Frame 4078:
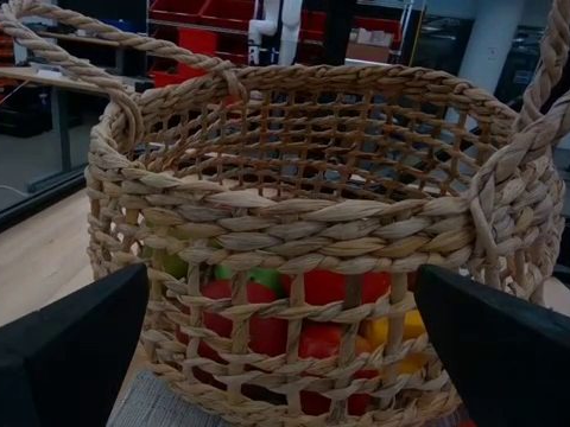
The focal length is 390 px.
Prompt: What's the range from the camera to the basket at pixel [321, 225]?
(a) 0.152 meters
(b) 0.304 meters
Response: (a) 0.152 meters

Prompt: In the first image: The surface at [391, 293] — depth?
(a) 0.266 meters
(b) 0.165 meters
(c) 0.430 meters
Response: (b) 0.165 meters

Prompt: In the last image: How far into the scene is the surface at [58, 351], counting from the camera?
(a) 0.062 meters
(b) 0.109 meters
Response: (a) 0.062 meters

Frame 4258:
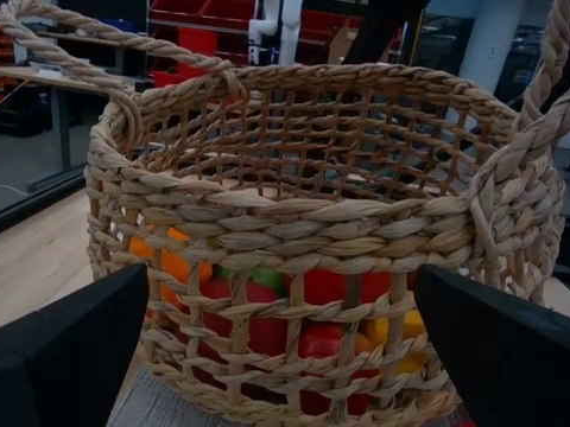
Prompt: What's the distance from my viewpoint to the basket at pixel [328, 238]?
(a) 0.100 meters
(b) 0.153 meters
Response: (b) 0.153 meters

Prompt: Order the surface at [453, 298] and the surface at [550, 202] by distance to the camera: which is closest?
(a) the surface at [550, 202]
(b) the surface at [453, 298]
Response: (b) the surface at [453, 298]

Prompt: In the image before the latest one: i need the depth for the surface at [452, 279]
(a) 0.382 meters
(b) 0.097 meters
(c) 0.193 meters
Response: (b) 0.097 meters

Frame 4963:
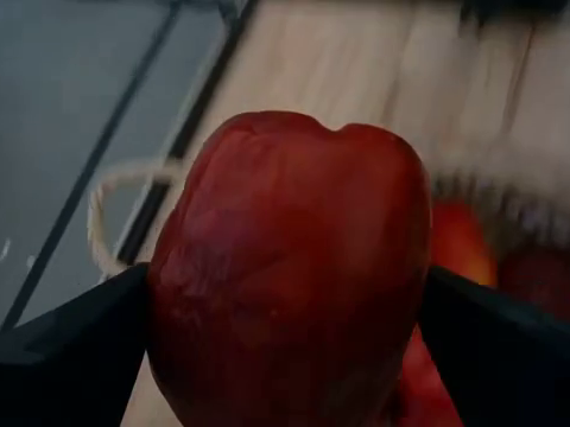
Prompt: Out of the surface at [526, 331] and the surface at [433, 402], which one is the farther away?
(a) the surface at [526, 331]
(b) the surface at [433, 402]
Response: (b) the surface at [433, 402]

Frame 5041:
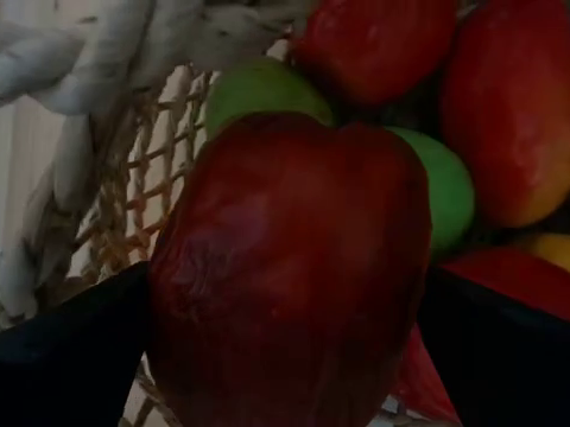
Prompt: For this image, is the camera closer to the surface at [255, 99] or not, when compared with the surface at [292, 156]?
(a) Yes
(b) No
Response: (b) No

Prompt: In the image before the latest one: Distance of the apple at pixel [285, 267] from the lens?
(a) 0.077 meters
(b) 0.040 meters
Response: (a) 0.077 meters

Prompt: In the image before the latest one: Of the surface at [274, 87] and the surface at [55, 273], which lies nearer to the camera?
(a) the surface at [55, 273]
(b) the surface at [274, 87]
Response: (b) the surface at [274, 87]

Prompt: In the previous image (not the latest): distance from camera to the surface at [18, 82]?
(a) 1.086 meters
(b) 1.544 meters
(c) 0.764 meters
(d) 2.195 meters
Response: (d) 2.195 meters

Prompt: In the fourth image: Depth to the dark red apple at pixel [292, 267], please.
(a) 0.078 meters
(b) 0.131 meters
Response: (a) 0.078 meters

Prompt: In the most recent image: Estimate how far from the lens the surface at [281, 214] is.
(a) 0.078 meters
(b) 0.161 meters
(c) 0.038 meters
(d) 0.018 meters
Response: (a) 0.078 meters

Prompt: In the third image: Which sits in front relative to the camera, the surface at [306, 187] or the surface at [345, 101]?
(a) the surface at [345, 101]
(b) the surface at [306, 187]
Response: (b) the surface at [306, 187]

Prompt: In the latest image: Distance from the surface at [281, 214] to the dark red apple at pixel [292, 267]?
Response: 0.011 meters

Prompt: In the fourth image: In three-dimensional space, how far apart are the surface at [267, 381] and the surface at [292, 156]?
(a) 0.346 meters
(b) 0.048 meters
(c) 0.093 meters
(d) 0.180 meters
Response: (b) 0.048 meters

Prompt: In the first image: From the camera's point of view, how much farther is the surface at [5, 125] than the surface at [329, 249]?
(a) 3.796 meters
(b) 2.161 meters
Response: (a) 3.796 meters

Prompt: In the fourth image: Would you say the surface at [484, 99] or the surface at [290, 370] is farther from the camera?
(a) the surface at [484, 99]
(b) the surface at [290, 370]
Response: (a) the surface at [484, 99]

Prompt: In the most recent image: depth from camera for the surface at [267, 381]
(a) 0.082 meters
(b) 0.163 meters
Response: (a) 0.082 meters

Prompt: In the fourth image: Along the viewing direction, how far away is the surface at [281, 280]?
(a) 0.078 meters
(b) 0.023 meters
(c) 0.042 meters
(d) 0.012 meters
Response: (a) 0.078 meters

